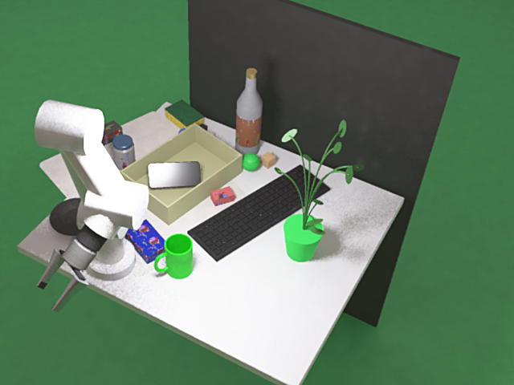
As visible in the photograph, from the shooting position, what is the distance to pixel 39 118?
4.693 ft

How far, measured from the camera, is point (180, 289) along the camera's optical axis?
6.170ft

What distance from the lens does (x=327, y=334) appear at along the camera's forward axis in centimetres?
181.1

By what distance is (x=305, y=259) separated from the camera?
195.5 cm

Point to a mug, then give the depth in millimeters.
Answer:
[174,261], 1851 millimeters

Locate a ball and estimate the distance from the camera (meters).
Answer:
(250,162), 2.157 meters

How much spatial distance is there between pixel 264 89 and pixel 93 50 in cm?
202.4

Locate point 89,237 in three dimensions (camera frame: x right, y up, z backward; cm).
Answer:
(-35.0, -9.3, -151.1)

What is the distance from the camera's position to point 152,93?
386.0 centimetres

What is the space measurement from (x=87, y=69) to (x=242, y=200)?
2203 mm

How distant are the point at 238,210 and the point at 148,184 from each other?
0.271m

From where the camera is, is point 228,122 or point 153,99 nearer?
point 228,122

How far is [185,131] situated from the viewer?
2200 mm

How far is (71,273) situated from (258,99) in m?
0.722

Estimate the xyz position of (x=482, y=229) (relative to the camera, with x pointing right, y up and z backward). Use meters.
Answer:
(1.031, -0.171, -3.303)

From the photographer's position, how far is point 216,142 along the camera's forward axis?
2.188 metres

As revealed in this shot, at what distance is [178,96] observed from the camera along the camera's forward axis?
385.2 cm

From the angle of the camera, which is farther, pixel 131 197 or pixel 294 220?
pixel 294 220
